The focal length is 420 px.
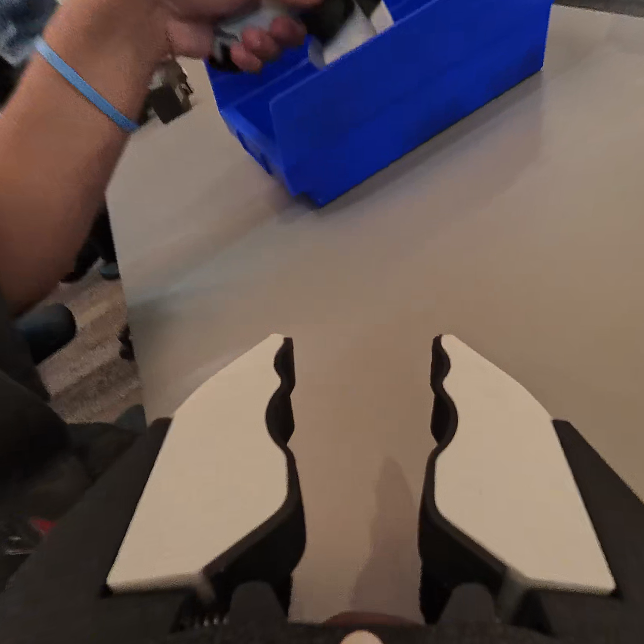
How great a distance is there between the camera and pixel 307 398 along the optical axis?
27.3 centimetres

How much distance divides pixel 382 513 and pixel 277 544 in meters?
0.16

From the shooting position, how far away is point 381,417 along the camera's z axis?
0.24 metres

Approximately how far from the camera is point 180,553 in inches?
2.49

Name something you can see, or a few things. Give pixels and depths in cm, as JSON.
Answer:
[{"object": "grey worktop", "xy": [595, 251], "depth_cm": 25.9}, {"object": "blue bin", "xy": [407, 90], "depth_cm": 37.4}]

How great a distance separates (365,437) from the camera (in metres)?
0.24

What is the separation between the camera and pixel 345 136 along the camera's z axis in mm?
375

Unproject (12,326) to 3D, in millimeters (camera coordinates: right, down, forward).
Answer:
(-222, 8, 333)

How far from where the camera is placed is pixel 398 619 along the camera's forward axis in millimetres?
169

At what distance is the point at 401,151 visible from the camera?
409 mm

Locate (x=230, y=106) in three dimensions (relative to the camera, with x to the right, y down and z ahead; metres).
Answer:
(-0.096, -0.236, 0.518)

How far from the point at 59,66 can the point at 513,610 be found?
0.41 meters

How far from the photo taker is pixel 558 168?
12.72 inches

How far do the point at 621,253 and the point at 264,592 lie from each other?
0.29 metres
